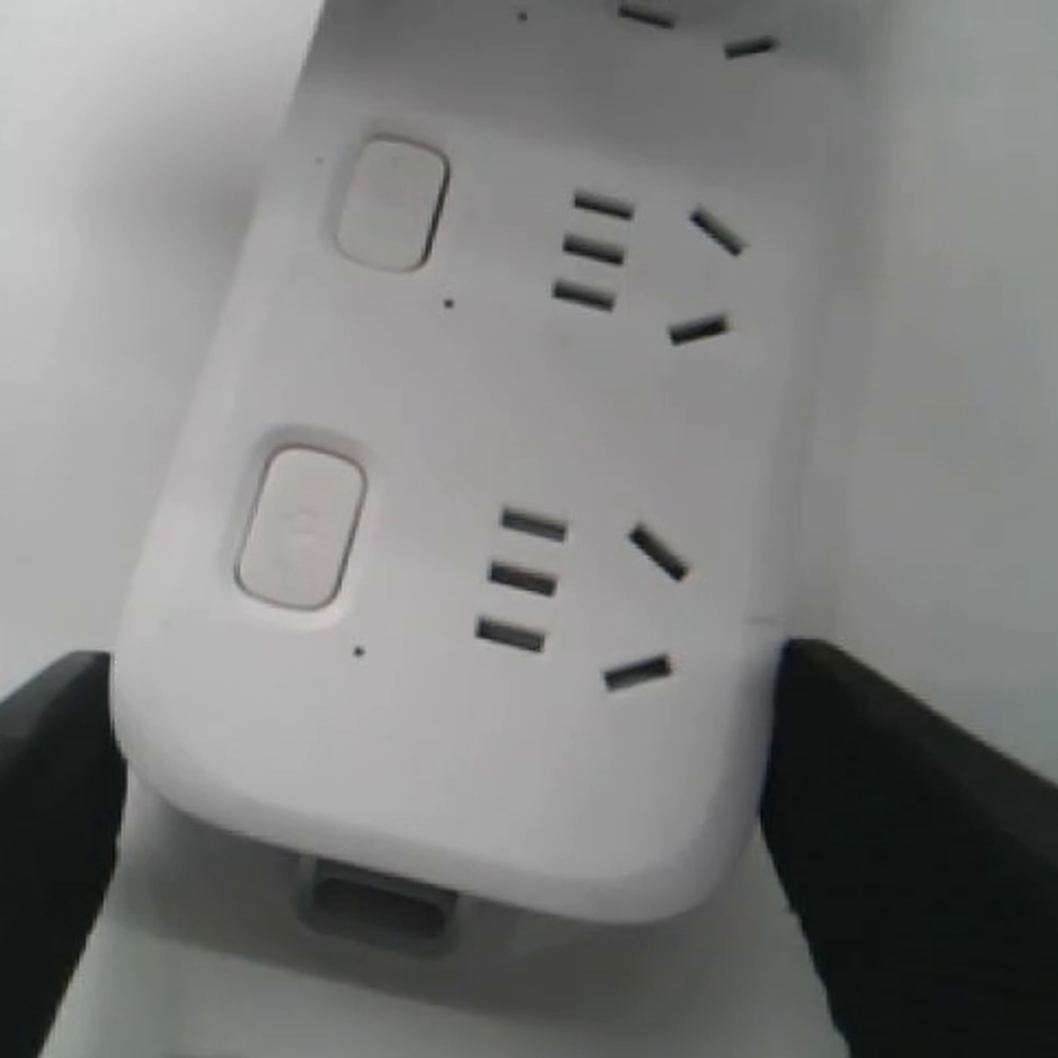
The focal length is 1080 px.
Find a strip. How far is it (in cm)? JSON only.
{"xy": [461, 441], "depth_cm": 11.4}
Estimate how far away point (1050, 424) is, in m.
0.16
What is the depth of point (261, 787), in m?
0.09
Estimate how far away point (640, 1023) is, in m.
0.09
